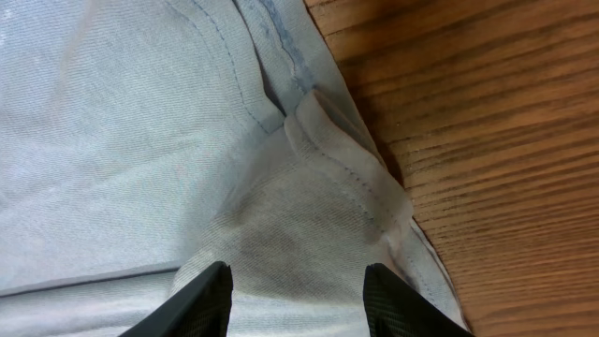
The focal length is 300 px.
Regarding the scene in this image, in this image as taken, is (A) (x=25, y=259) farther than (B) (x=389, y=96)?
Yes

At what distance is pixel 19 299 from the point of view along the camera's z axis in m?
0.191

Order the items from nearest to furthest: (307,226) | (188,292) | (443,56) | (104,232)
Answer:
(188,292) < (443,56) < (307,226) < (104,232)

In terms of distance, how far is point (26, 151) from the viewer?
0.433 feet

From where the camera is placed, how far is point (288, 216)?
0.388 ft

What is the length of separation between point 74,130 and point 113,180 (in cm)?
2.6

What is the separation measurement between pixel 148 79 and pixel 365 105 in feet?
0.256

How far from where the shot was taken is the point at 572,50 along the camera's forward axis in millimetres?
87

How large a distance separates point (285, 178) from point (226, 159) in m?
0.027

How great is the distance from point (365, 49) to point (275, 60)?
0.029m

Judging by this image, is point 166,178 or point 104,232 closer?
point 166,178

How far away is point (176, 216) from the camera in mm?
142

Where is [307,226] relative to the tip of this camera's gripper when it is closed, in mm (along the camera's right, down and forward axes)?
(4, -12, 24)

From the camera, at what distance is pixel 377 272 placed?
83 millimetres

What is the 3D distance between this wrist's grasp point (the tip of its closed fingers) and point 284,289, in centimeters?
4.6

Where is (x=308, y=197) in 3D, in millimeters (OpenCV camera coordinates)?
(4, 11, 113)

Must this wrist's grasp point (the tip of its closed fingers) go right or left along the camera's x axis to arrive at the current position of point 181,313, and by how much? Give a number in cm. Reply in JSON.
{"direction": "left", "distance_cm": 2.3}

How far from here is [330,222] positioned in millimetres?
117

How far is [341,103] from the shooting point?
0.104m

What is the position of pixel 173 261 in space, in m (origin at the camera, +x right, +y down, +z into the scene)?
(-0.064, 0.049, 0.157)

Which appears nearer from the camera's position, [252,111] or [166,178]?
[252,111]

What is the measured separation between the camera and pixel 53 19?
0.336ft

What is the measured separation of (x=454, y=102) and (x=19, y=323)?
0.284 meters

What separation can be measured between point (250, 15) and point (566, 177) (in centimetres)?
12.1

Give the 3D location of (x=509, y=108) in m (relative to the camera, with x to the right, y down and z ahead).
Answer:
(0.069, -0.019, 0.097)

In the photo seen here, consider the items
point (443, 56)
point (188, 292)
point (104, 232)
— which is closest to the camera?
point (188, 292)

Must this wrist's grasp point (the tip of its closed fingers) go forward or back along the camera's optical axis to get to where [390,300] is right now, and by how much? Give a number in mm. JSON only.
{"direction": "back", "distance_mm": 24}
